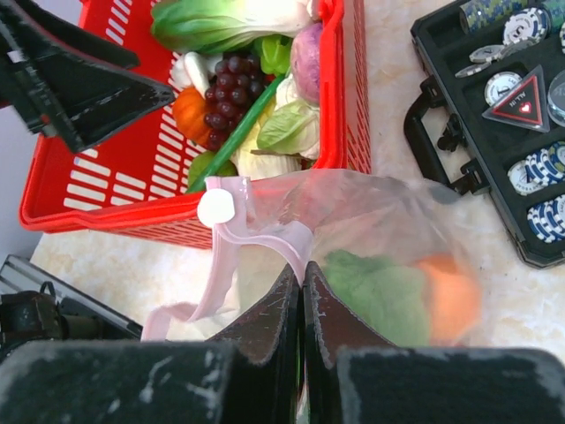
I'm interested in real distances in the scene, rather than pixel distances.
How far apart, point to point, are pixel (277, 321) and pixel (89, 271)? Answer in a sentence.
distance from pixel (277, 321) to pixel (89, 271) is roughly 26.4 inches
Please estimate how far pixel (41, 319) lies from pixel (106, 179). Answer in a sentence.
Pixel (41, 319) and pixel (106, 179) are 8.1 inches apart.
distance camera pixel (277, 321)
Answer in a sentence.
From the lens, pixel (277, 321) is about 3.5 inches away.
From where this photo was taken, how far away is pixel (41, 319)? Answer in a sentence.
Pixel (41, 319) sits 19.7 inches from the camera.
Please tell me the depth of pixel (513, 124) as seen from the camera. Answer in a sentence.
Measured from the camera, pixel (513, 124) is 15.3 inches away.
